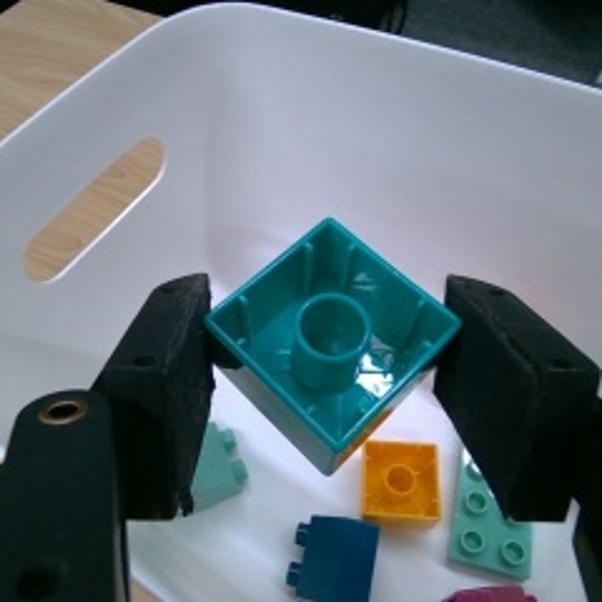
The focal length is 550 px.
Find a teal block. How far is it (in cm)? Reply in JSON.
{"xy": [219, 482], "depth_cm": 23.7}
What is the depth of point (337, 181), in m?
0.264
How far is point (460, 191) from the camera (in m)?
0.227
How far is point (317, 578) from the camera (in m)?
0.203
